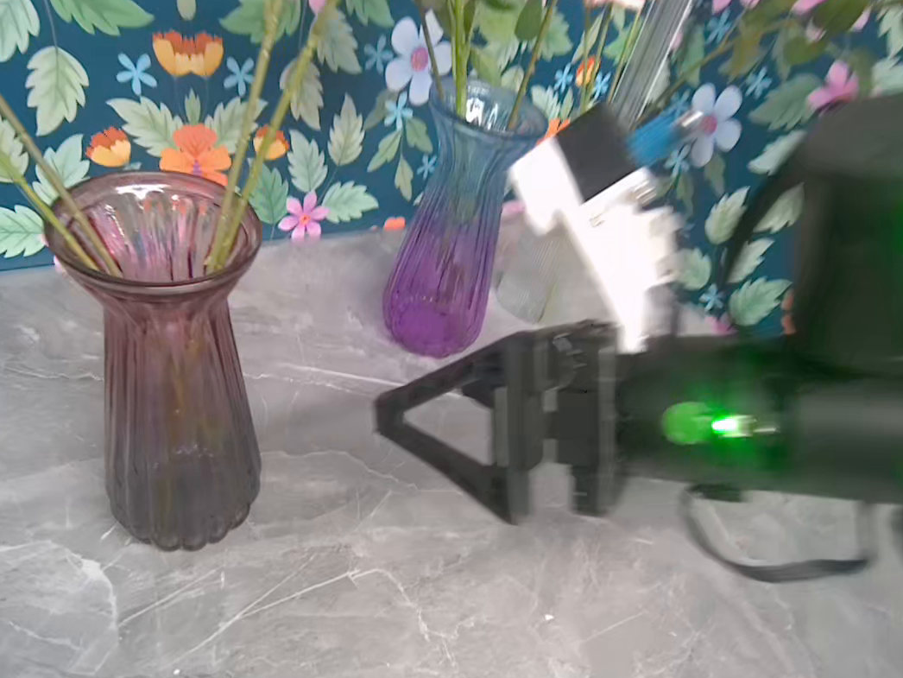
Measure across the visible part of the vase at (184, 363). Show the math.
Physical span ≈ 21.8 cm
Edge pixels: (138, 172), (225, 533)
Span in the image = √((225 − 138)² + (533 − 172)²) = 371 px
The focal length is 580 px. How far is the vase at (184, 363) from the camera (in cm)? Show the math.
Distance from the camera = focal length × physical span ÷ span in the image = 580 × 21.8 ÷ 371 = 34.1 cm
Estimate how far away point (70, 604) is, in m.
0.36
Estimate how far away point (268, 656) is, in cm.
36.9
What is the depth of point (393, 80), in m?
0.65
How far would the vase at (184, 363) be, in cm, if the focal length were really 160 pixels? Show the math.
Distance from the camera = focal length × physical span ÷ span in the image = 160 × 21.8 ÷ 371 = 9.4 cm
